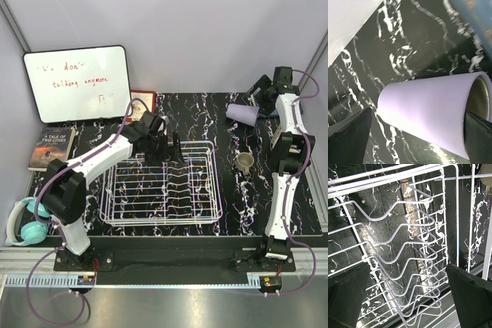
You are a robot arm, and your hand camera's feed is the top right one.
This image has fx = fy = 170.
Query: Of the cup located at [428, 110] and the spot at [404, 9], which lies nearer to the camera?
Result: the cup located at [428, 110]
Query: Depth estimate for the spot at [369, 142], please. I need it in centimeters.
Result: 36.0 centimeters
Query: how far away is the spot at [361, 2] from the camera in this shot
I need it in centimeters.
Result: 23.7 centimeters
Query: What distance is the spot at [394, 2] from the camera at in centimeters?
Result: 24.2 centimeters
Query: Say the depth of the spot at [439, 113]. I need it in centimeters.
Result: 13.8 centimeters
